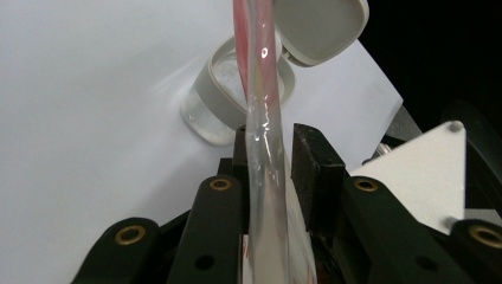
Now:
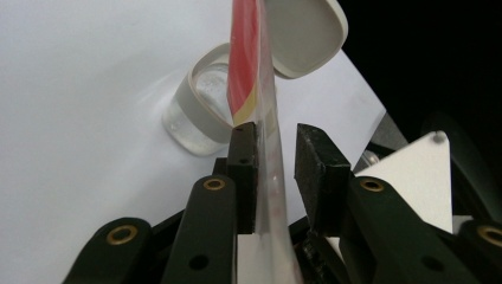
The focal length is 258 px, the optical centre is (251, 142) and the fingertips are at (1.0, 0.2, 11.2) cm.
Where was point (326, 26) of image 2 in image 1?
[346, 10]
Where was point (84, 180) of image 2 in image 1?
[105, 172]
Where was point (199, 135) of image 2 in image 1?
[218, 124]
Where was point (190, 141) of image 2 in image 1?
[208, 131]
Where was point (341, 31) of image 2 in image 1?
[362, 14]
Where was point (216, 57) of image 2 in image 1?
[231, 47]
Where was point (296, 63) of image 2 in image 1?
[314, 50]
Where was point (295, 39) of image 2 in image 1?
[313, 25]
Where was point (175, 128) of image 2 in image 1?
[193, 118]
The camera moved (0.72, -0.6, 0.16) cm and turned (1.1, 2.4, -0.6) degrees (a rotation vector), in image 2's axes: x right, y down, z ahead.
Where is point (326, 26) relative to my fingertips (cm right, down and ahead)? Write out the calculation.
Same point in image 1: (346, 10)
Lens distortion: small
Corrected for the turn = (346, 10) rotated by (-1.1, -2.4, 0.6) degrees = (334, 19)
Disparity in x = 334 - 326 = 8 px, too small to triangulate
Depth by eye ≈ 19.1 cm
Right of the camera = (x - centre x) * depth / focal length = (326 - 251) * 19.1 / 258 = 5.6 cm
Down from the camera = (y - centre y) * depth / focal length = (26 - 142) * 19.1 / 258 = -8.6 cm
From the fingertips = (right, down, depth) - fingertips = (5.6, -8.6, 19.1) - (1.0, 0.2, 11.2) = (4.6, -8.8, 7.9) cm
Would the fingertips close on that exact spot? no
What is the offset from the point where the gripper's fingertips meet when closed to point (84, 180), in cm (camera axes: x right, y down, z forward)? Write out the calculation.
Same point in image 1: (105, 172)
Lens distortion: small
Corrected for the turn = (105, 172) rotated by (-1.1, -2.4, 0.6) degrees = (90, 176)
Disparity in x = 90 - 84 = 6 px, too small to triangulate
Depth by eye ≈ 23.5 cm
Right of the camera = (x - centre x) * depth / focal length = (84 - 251) * 23.5 / 258 = -15.2 cm
Down from the camera = (y - centre y) * depth / focal length = (180 - 142) * 23.5 / 258 = 3.5 cm
From the fingertips = (right, down, depth) - fingertips = (-15.2, 3.5, 23.5) - (1.0, 0.2, 11.2) = (-16.2, 3.3, 12.3) cm
Would the fingertips close on that exact spot? no
